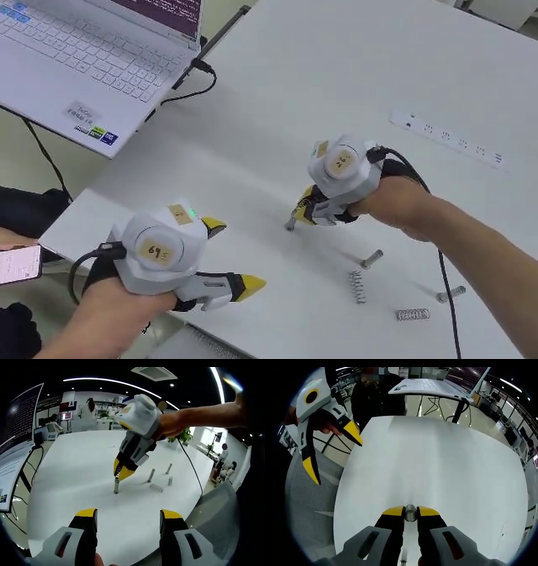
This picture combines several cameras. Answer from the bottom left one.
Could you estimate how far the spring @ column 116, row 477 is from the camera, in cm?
The camera is 23.8 centimeters from the spring @ column 116, row 477.

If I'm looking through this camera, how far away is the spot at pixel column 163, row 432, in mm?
176 millimeters or so.

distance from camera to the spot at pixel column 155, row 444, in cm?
The depth is 18.6 centimeters.

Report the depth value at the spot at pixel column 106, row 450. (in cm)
About 51.9 centimeters from the camera.

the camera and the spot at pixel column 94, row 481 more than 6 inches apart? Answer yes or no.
Yes.

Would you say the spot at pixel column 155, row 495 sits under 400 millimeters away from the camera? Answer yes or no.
Yes.

